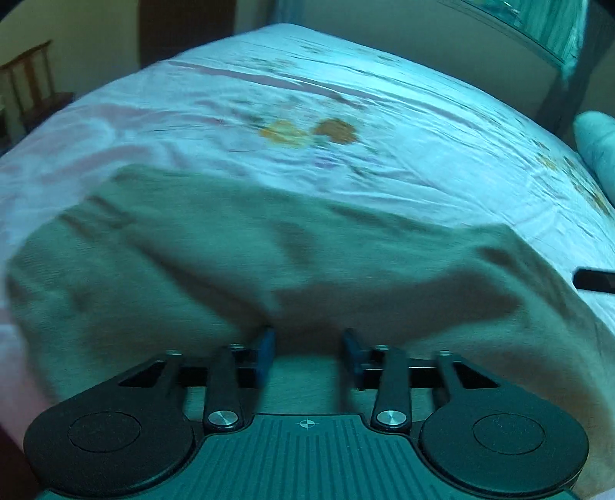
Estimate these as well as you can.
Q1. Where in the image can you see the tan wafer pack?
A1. not in this picture

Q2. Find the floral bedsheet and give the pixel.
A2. (384, 115)

